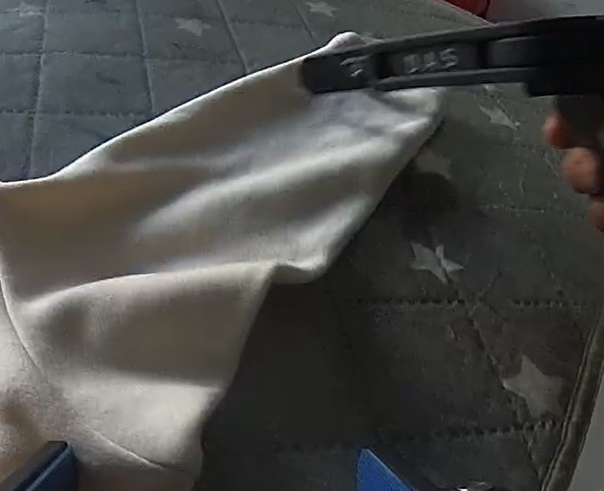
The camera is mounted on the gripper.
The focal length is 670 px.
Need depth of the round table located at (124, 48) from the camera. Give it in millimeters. Looks like 328 millimeters.
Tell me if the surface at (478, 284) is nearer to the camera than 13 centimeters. no
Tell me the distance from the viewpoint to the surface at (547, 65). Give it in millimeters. Its depth is about 192 millimeters.
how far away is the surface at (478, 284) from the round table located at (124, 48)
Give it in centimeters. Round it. I'd say 21 centimeters.
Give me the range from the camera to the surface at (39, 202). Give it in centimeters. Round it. 21 centimeters from the camera.
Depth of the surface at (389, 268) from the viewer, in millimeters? About 248 millimeters from the camera.
